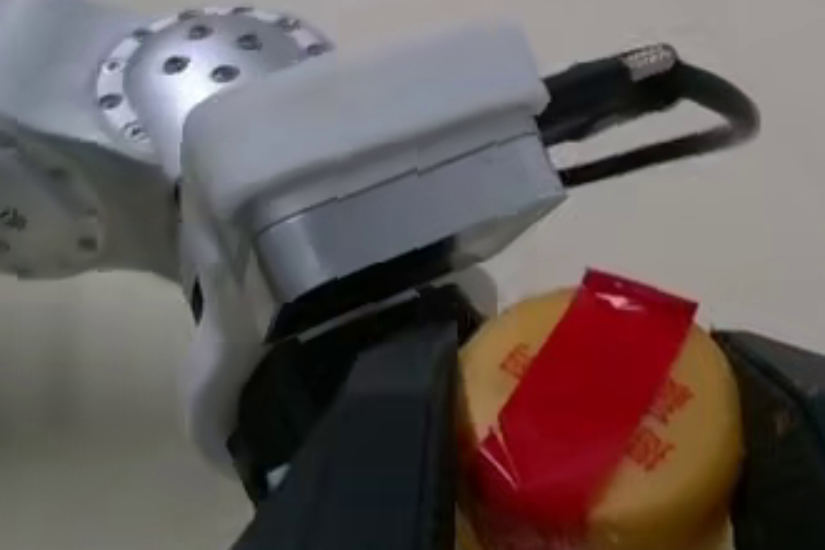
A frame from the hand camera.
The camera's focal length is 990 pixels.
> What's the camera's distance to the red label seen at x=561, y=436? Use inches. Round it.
3 inches
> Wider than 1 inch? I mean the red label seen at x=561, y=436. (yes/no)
no
